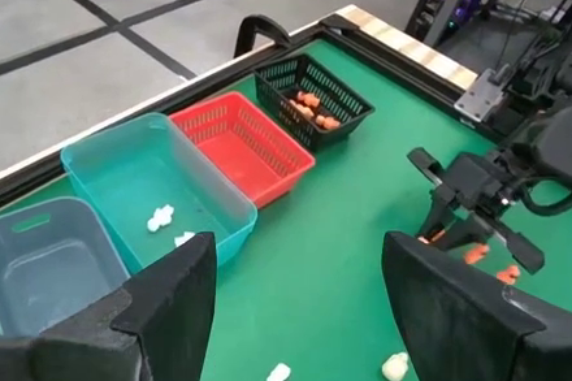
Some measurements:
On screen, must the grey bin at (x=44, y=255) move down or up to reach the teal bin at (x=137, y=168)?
up
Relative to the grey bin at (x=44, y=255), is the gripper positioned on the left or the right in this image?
right
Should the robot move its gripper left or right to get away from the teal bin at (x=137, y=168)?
right
